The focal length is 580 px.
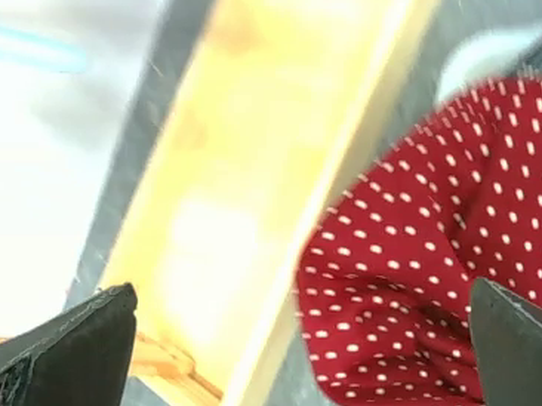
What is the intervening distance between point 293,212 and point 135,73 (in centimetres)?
34.5

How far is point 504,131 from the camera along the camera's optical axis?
11.81 inches

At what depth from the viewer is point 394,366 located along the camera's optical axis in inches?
12.64

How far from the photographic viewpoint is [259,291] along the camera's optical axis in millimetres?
611

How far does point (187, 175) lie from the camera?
27.69 inches

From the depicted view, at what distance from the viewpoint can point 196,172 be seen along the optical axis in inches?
27.50

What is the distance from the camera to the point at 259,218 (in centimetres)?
63.1

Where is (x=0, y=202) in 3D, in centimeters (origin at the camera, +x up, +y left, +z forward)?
(0.0, 32.4, 71.6)

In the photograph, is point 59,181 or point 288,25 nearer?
point 288,25

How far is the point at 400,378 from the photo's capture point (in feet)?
1.05

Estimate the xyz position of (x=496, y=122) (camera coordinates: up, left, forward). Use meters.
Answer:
(0.044, -0.122, 0.308)

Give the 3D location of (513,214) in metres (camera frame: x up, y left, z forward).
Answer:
(-0.006, -0.127, 0.297)

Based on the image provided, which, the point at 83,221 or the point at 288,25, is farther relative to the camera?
the point at 83,221

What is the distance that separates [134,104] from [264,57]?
0.22 m

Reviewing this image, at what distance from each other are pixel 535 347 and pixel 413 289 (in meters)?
0.20

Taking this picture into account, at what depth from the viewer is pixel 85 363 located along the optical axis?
0.12 meters

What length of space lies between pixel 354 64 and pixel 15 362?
553 mm

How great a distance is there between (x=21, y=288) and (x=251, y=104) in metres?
0.38

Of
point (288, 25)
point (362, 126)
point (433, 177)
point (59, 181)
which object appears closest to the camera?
point (433, 177)

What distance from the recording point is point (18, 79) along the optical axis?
0.70 m

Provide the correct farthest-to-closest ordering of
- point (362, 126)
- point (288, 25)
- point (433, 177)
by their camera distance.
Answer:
point (288, 25) > point (362, 126) > point (433, 177)

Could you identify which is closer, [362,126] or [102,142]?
[362,126]

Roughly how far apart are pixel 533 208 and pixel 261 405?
1.247 feet
